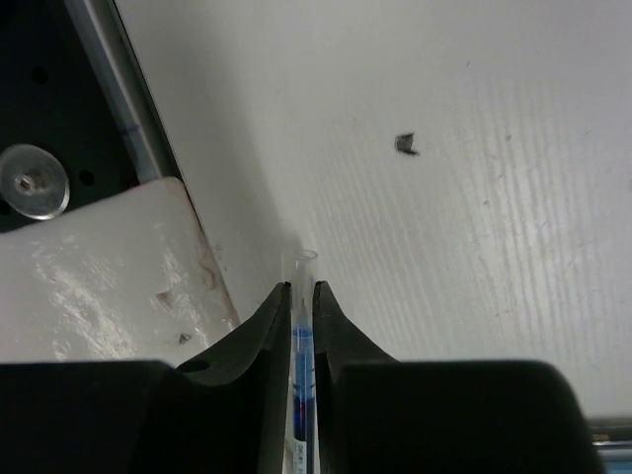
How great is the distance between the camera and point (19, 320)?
0.181 m

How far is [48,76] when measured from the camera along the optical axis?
0.145 metres

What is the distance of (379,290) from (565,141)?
8.9 centimetres

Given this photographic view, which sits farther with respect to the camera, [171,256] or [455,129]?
[171,256]

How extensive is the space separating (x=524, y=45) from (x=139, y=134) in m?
0.146

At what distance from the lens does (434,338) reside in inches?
6.58

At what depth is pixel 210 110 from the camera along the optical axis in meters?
0.149

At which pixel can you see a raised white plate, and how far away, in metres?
(109, 276), 0.170 metres

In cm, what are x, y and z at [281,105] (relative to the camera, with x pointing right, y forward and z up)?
(-1.4, 14.7, 5.1)

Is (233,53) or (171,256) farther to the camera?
(171,256)

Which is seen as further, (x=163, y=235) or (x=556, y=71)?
(x=163, y=235)

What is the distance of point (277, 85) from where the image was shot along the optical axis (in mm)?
145

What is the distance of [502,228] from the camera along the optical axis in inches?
6.00

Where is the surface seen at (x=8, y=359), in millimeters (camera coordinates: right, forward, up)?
(-151, 188, -59)

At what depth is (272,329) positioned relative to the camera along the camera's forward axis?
0.097 metres

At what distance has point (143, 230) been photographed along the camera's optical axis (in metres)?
0.163

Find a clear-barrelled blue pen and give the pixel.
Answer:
(301, 346)

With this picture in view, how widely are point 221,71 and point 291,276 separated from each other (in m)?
0.084

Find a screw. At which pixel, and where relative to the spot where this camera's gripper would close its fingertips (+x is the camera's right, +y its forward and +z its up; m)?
[35,183], offset (-0.109, 0.007, 0.042)

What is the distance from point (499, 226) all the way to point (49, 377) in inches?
6.01
